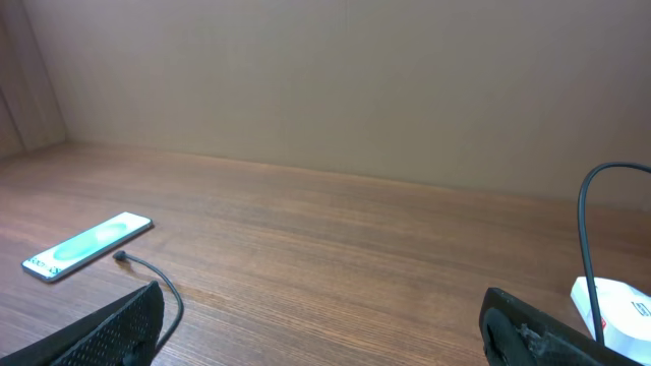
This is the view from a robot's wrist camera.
Am I to the right of the white adapter at x=625, y=304, meaning I should slide left? Write 1 for yes and 0 for no.

0

how far up or down should you move the gripper, in its own frame, to line up on the white adapter at x=625, y=304 in inches? Don't use digits.

down five inches

What's the depth to the white adapter at x=625, y=304 in inches? Don't use digits.

ten inches

